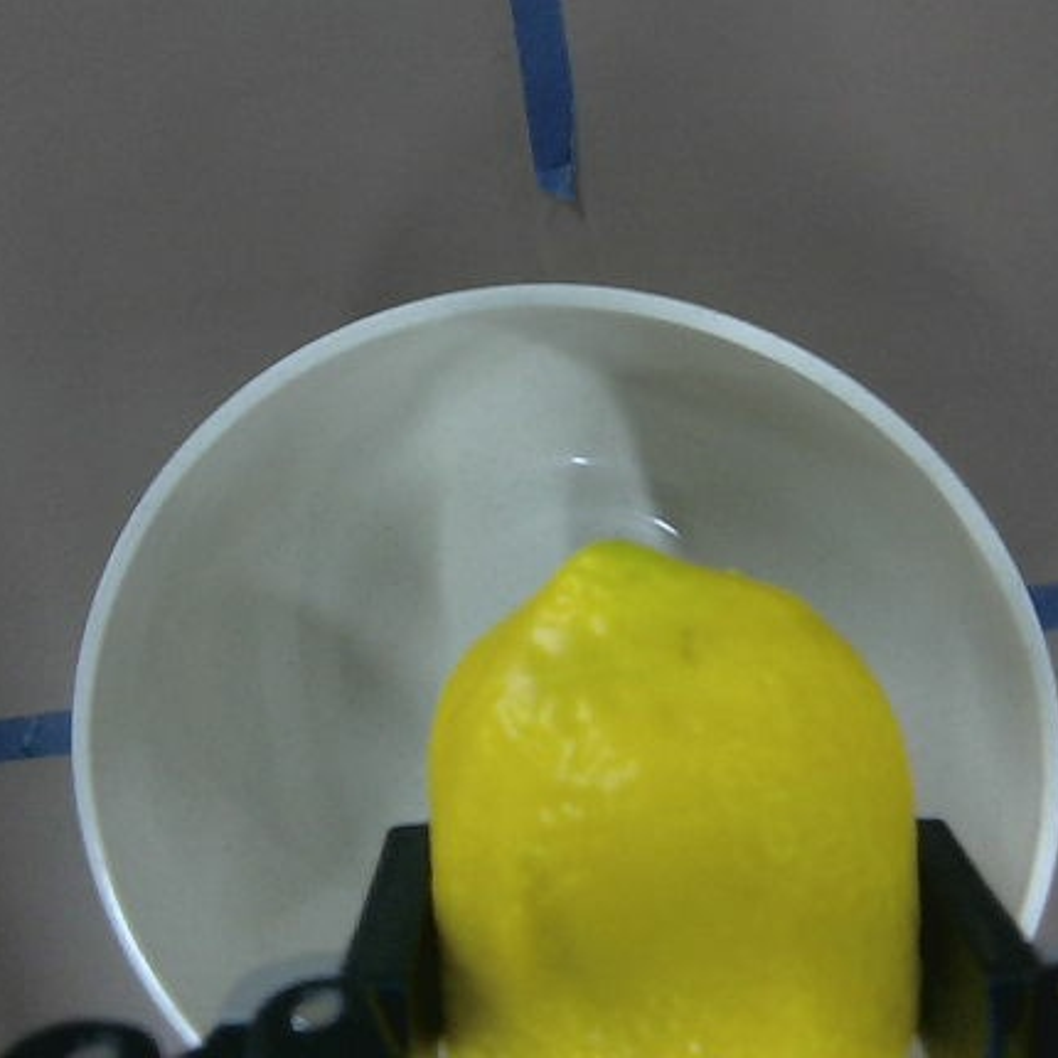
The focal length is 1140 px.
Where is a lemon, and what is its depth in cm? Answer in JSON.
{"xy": [670, 793], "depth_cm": 13.1}
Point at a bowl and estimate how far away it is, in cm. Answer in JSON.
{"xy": [397, 481], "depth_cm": 22.4}
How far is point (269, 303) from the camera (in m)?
0.24
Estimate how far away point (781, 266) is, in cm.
22.8
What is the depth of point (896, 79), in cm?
22.1
